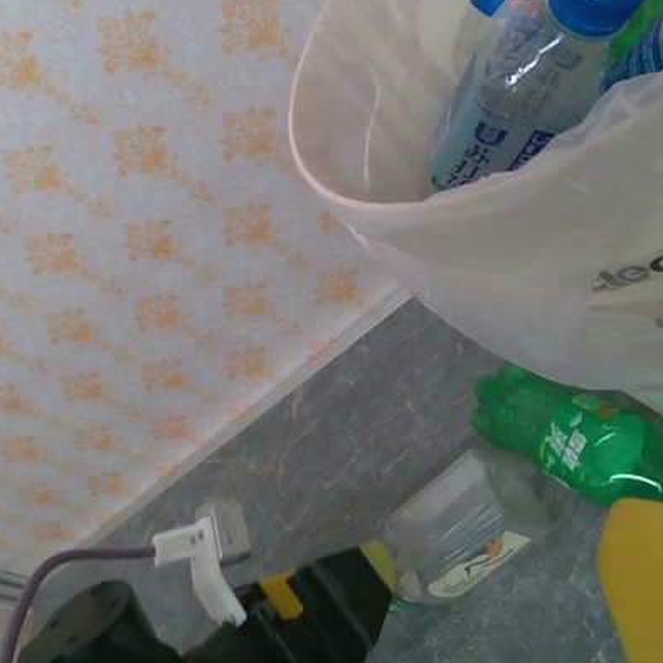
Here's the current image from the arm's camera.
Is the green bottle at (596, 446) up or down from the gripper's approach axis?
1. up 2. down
2
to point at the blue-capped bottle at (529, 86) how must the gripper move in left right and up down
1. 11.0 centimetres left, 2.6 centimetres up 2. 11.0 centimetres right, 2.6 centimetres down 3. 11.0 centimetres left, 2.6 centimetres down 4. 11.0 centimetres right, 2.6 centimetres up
4
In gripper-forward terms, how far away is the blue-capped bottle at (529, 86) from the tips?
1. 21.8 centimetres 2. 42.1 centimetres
1
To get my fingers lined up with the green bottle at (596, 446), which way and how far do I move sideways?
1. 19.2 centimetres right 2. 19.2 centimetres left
1
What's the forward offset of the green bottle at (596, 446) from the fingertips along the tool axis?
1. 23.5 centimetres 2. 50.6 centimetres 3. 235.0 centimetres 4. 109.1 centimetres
1
